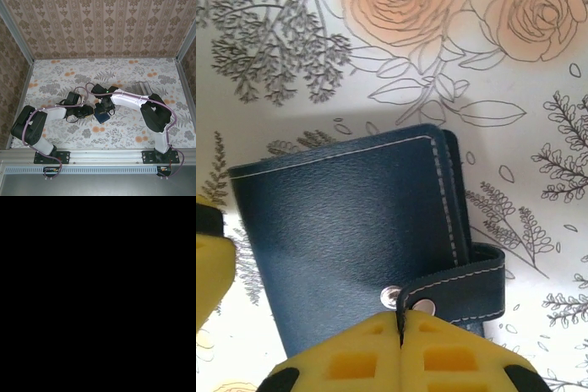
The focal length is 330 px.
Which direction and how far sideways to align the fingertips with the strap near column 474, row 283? Right 0.022 metres.
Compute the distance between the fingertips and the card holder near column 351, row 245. About 0.028 metres.
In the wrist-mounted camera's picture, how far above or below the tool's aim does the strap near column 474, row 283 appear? Up 0.008 metres.
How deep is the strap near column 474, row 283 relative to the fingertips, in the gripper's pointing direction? About 0.010 metres.
